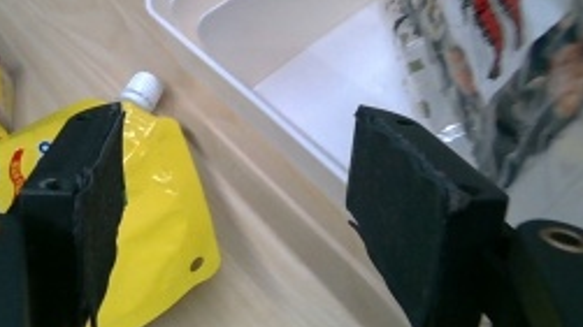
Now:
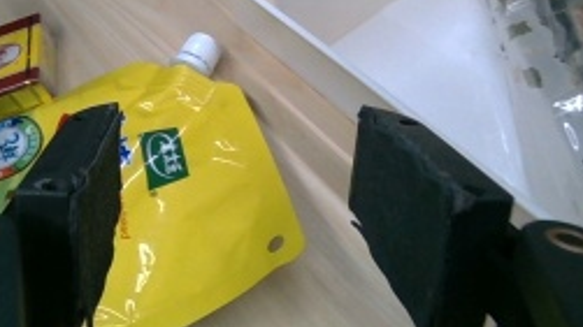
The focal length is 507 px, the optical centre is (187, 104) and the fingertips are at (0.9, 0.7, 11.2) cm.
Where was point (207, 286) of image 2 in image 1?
[139, 304]
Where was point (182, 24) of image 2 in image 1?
[130, 63]
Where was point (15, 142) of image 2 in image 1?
out of view
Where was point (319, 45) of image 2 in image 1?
[237, 85]
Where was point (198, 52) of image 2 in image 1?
[141, 89]
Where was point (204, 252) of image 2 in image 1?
[137, 273]
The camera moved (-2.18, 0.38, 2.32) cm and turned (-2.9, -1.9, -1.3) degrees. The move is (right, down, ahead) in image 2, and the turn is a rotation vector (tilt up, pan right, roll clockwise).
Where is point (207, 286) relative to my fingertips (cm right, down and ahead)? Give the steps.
In image 1: (139, 304)
Lens distortion: small
Corrected for the turn = (139, 304) rotated by (2.9, 1.9, 1.3) degrees = (153, 273)
Parallax in x = 153 - 207 = -54 px
Pixels from centre = 153 - 187 = -34 px
Depth = (focal length * move right - pixels from centre * move ahead) / parallax = (507 * (-2.18) - (-34) * 2.32) / (-54) = (-1105.26 - (-78.88)) / (-54) = -1026.38 / (-54) = 19.0 cm
Right of the camera = (x - centre x) * depth / focal length = (207 - 187) * 19.0 / 507 = 0.7 cm
Down from the camera = (y - centre y) * depth / focal length = (286 - 104) * 19.0 / 507 = 6.8 cm
Offset = (right, down, depth) - fingertips = (0.7, 6.8, 19.0) - (0.9, 0.7, 11.2) = (-0.2, 6.1, 7.8) cm
If I closed now, would that point be between the fingertips? no
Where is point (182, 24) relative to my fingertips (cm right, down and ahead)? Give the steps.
In image 1: (130, 63)
Lens distortion: small
Corrected for the turn = (130, 63) rotated by (2.9, 1.9, 1.3) degrees = (148, 36)
Parallax in x = 148 - 182 = -34 px
Pixels from centre = 148 - 187 = -39 px
Depth = (focal length * move right - pixels from centre * move ahead) / parallax = (507 * (-2.18) - (-39) * 2.32) / (-34) = (-1105.26 - (-90.48)) / (-34) = -1014.78 / (-34) = 29.8 cm
Right of the camera = (x - centre x) * depth / focal length = (182 - 187) * 29.8 / 507 = -0.3 cm
Down from the camera = (y - centre y) * depth / focal length = (24 - 104) * 29.8 / 507 = -4.7 cm
Offset = (right, down, depth) - fingertips = (-0.3, -4.7, 29.8) - (0.9, 0.7, 11.2) = (-1.2, -5.4, 18.6) cm
If I closed now, would that point be between the fingertips? no
